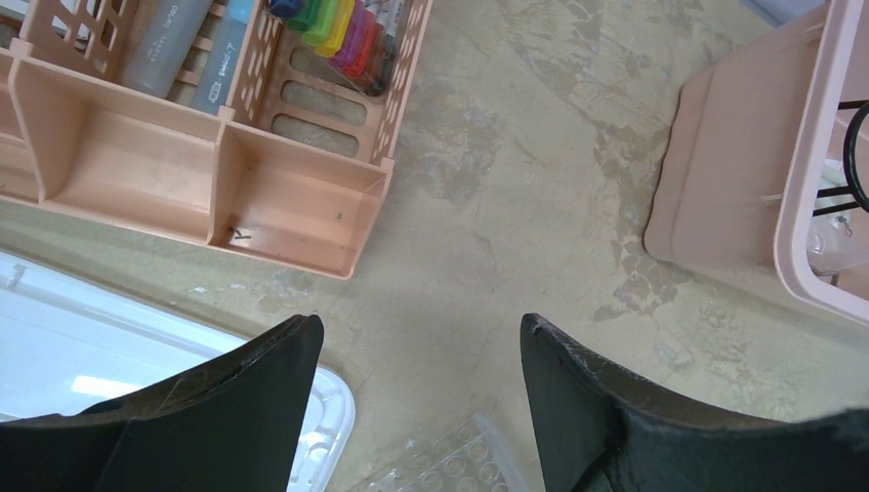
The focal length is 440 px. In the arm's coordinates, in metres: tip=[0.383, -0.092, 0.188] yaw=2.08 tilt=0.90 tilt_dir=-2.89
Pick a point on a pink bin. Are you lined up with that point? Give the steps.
Pink bin: at (758, 127)
Spot straight below the gripper: (353, 292)
Offset right in the image: about 0.253 m
Offset up in the image: about 0.113 m
Image right, in the arm's axes = (cos(yaw), sin(yaw)) = (cos(2.08), sin(2.08)) = (-0.487, 0.873)
Image up, in the arm's axes = (-sin(yaw), cos(yaw)) = (-0.873, -0.487)
Move = offset right * image right + offset up * image up = 0.253 * (-0.487, 0.873) + 0.113 * (-0.873, -0.487) = (-0.222, 0.166) m
New position = tip + move = (0.383, -0.092) + (-0.222, 0.166) = (0.161, 0.074) m
Length of the move = sqrt((-0.222)^2 + 0.166^2) = 0.277 m
Lined up (within 0.02 m)? 0.277 >= 0.02, so no
